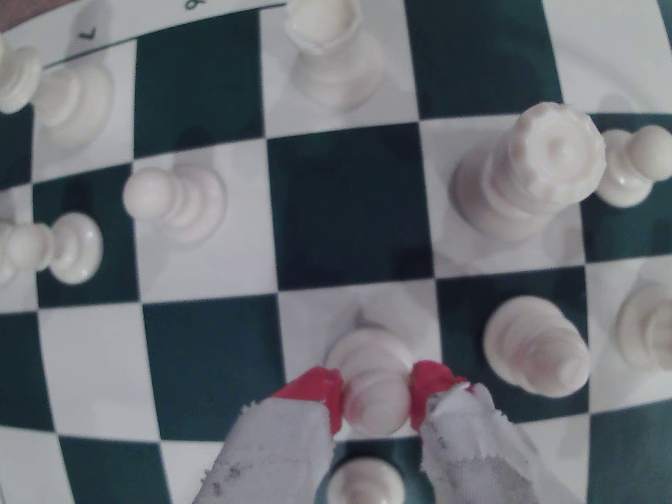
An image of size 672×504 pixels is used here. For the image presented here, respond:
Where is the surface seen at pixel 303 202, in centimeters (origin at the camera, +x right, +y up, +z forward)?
(-0.8, 1.2, 13.7)

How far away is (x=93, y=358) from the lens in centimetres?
14.4

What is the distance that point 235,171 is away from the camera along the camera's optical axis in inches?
5.49

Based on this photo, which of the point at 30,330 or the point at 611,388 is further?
the point at 30,330

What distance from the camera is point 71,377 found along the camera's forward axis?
14.4 centimetres

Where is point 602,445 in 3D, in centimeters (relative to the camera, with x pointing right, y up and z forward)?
(6.8, -4.9, 12.6)

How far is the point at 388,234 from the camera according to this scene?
0.441 ft

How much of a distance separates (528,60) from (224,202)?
0.084m

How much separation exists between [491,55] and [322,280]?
7.0 centimetres

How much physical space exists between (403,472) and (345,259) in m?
0.054

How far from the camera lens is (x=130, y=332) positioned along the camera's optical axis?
0.466 ft

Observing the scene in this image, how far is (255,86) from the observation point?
0.457 feet

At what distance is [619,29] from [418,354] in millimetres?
103

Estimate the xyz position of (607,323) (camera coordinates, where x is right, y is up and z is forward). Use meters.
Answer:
(0.066, -0.017, 0.127)

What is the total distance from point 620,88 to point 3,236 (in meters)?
0.176

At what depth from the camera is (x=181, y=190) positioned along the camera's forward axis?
0.390 ft

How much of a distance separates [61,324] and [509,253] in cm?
12.1

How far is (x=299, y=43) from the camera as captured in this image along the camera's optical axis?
4.12 inches

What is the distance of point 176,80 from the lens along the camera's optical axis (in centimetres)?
14.2
